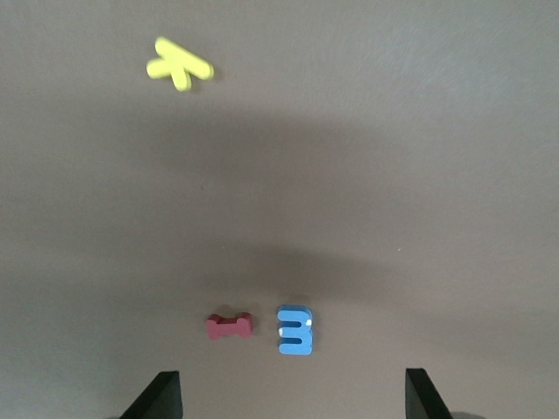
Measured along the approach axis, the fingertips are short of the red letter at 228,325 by 4.2 in.
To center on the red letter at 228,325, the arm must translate left.
